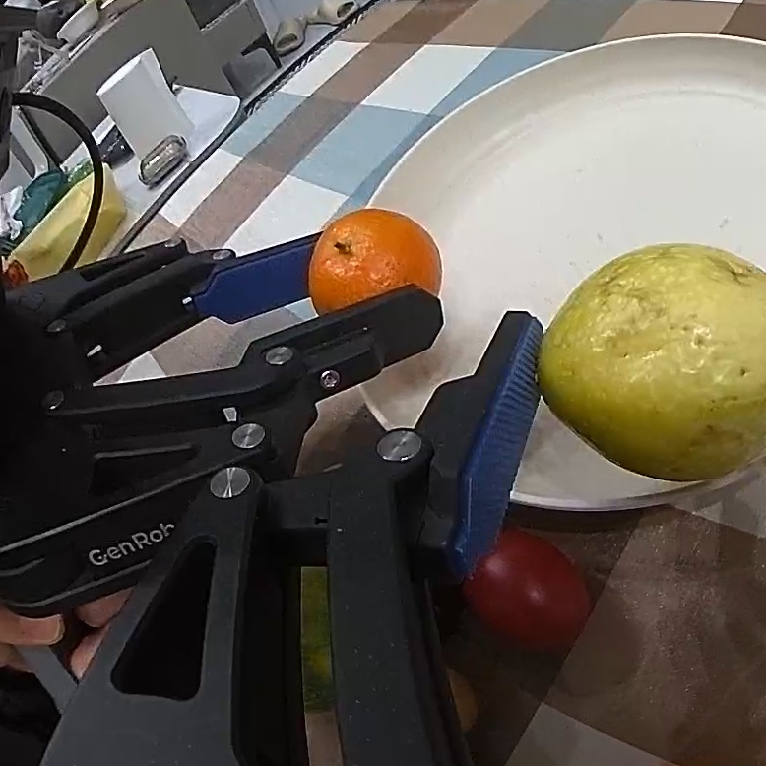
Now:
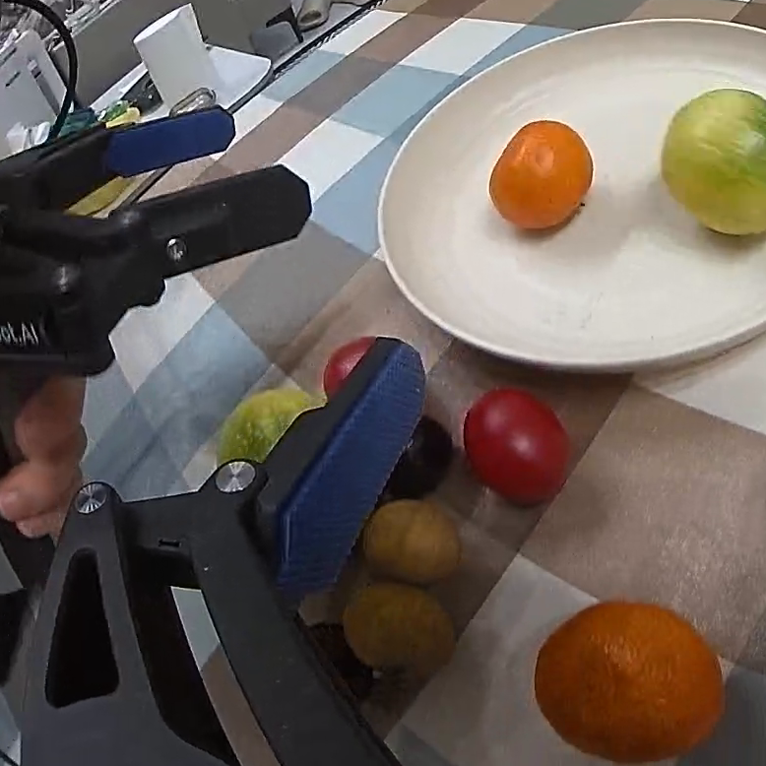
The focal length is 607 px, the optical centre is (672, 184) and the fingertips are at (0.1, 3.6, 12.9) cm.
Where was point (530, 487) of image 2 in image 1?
[545, 635]
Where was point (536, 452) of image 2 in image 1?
[547, 598]
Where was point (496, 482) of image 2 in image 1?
[508, 635]
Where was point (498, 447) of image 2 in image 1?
[506, 599]
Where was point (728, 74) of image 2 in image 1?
[727, 94]
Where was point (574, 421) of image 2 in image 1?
[587, 558]
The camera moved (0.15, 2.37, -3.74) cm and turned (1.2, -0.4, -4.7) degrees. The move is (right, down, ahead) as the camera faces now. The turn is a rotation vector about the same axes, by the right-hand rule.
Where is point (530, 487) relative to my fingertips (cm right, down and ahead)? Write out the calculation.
In image 1: (545, 635)
Lens distortion: too large to triangulate
Depth by eye ≈ 14.0 cm
Right of the camera ≈ -3.7 cm
Down from the camera ≈ 7.9 cm
Offset = (right, down, depth) − fingertips = (-3.7, 7.9, 14.0) − (0.1, 3.6, 12.9) = (-3.8, 4.3, 1.1) cm
Would closing now pinch that exact spot? no
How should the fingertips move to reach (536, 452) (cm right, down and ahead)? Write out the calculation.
In image 1: (547, 598)
Lens distortion: too large to triangulate
Depth by eye ≈ 14.1 cm
Right of the camera ≈ -3.5 cm
Down from the camera ≈ 6.8 cm
Offset = (right, down, depth) − fingertips = (-3.5, 6.8, 14.1) − (0.1, 3.6, 12.9) = (-3.6, 3.2, 1.2) cm
Would closing now pinch that exact spot? no
